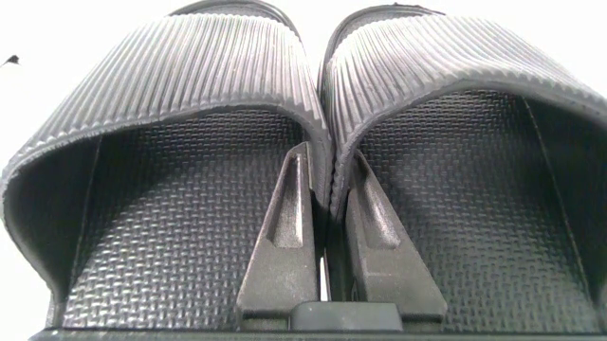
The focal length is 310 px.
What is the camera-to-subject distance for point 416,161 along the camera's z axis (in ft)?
0.59

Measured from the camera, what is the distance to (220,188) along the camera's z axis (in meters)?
0.17

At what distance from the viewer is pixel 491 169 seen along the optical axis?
17.7 centimetres

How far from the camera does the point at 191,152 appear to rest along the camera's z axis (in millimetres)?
173

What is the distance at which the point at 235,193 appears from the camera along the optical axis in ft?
0.55

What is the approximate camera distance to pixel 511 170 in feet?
0.58

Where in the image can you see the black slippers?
(190, 113)
